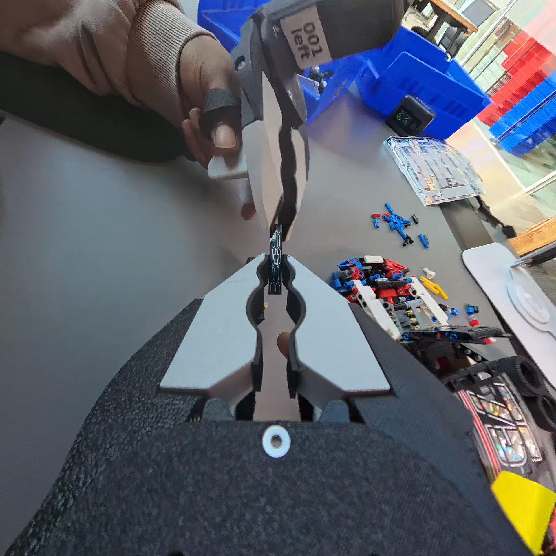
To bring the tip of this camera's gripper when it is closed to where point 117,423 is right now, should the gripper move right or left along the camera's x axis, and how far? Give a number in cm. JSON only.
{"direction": "left", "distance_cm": 3.9}

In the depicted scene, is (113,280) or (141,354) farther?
(113,280)

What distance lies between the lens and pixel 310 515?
0.040 metres

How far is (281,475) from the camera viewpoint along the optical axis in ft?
0.147

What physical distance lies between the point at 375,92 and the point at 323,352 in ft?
2.043

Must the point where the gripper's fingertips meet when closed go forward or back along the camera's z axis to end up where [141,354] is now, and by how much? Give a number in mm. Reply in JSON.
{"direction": "back", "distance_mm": 80}

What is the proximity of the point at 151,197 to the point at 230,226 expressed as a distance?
0.077 m

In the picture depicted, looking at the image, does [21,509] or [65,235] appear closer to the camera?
[21,509]

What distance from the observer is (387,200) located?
1.227 ft

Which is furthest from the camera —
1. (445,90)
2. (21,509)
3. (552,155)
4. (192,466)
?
(552,155)

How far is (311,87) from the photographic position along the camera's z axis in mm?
423

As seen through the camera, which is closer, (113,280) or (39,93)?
(113,280)

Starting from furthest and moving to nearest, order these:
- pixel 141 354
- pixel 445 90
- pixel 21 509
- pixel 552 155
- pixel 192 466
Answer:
pixel 552 155 > pixel 445 90 > pixel 21 509 > pixel 141 354 > pixel 192 466

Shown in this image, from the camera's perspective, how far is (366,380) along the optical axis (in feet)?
0.216

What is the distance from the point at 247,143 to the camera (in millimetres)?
145

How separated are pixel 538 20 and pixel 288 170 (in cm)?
565.7

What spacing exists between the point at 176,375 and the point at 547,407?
0.428m

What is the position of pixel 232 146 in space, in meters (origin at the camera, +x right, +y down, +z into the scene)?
(-0.031, -0.090, 0.161)

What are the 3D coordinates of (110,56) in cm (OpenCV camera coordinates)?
(-14.5, -19.1, 20.1)

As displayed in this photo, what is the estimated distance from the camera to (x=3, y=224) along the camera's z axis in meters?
0.169

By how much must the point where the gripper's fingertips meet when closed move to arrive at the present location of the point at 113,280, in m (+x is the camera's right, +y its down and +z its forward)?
(-0.125, 0.016, 0.026)

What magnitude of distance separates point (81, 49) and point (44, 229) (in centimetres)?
15.9

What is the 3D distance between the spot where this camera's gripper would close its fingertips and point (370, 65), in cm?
59.0

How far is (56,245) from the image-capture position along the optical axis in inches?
6.89

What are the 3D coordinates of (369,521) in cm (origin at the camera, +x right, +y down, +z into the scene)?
(1.6, 4.1, 4.0)

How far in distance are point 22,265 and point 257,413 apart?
0.195 m

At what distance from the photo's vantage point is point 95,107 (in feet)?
0.730
